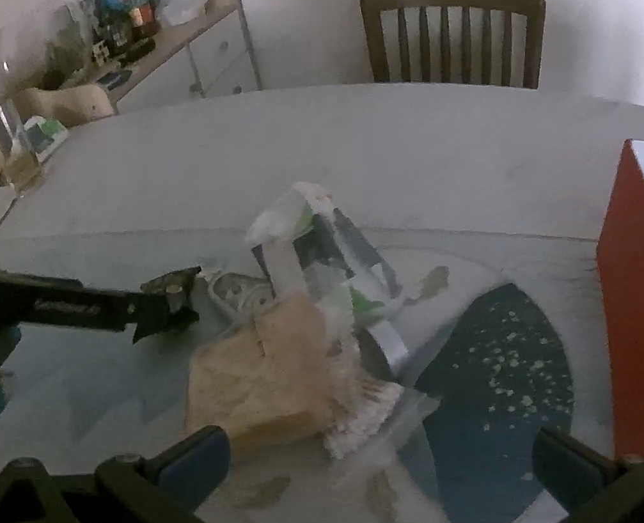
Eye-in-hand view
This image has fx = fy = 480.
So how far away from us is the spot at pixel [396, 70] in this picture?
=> 123.0 centimetres.
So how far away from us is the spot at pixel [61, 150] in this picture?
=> 74.2 centimetres.
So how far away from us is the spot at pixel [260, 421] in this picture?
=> 25.6 centimetres.
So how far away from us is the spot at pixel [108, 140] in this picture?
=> 70.6 centimetres.
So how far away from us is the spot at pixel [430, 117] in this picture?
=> 54.0 centimetres.
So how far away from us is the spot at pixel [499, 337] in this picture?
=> 30.9 centimetres.
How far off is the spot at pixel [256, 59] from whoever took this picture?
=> 133.4 centimetres.
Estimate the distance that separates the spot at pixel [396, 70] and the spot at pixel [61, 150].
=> 87.9 centimetres.
